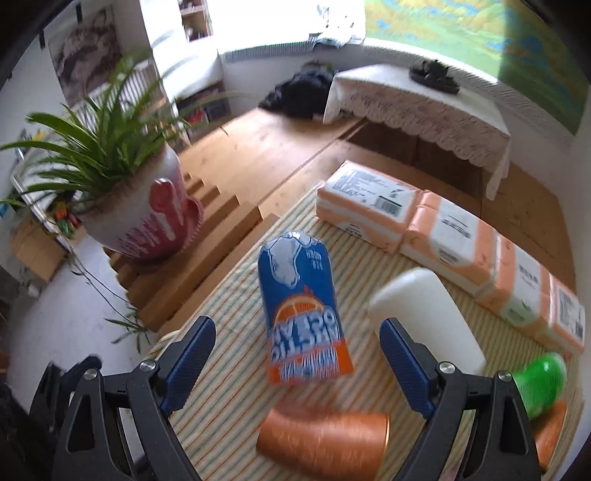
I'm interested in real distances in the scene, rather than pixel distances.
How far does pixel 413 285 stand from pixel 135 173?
277 millimetres

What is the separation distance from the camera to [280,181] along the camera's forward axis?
0.814 meters

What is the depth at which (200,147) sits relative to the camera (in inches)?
43.06

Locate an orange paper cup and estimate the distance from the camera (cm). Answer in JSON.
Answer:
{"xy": [325, 437], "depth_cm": 11.1}

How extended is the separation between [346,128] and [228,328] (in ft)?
3.686

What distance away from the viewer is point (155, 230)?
24.0 cm

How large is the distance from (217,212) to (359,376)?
0.307 m

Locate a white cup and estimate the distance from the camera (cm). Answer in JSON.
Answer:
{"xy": [425, 318], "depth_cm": 13.8}

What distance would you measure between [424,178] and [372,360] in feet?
2.743

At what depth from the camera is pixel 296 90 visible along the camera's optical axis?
0.985 m

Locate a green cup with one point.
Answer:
(543, 381)

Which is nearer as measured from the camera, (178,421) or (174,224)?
(178,421)

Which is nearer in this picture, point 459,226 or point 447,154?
point 459,226

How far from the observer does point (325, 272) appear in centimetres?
18.2

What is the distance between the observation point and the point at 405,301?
0.493ft

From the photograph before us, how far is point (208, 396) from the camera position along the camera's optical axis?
180mm

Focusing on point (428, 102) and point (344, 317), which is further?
point (428, 102)

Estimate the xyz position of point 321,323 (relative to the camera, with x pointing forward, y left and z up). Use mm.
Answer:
(156, -18, -47)

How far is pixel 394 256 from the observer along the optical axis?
9.65 inches

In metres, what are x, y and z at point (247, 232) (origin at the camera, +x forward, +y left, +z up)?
(0.343, 0.075, 0.037)
